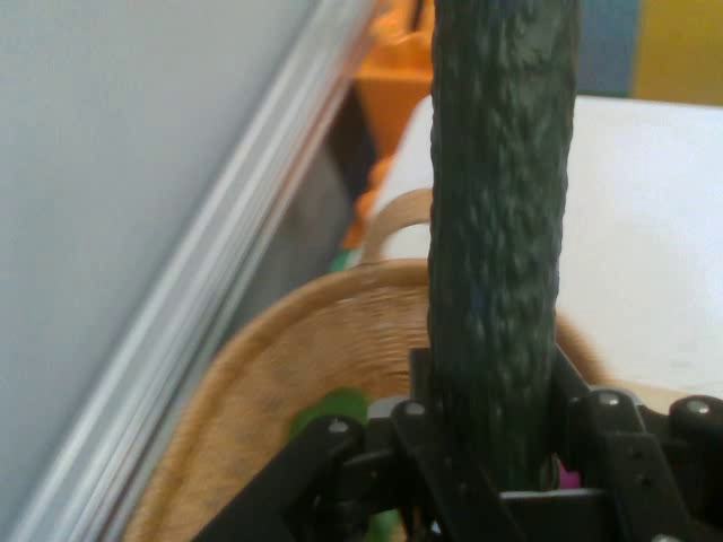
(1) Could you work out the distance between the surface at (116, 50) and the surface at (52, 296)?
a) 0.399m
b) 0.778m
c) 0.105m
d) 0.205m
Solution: d
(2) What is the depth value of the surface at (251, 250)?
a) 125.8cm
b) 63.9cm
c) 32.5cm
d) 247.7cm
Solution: b
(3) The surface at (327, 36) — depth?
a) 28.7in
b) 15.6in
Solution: a
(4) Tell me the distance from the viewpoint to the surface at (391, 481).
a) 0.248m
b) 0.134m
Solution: b
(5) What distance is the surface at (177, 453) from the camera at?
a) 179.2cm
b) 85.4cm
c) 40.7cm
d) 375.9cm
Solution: c
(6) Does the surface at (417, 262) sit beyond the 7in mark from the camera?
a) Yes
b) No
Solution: a
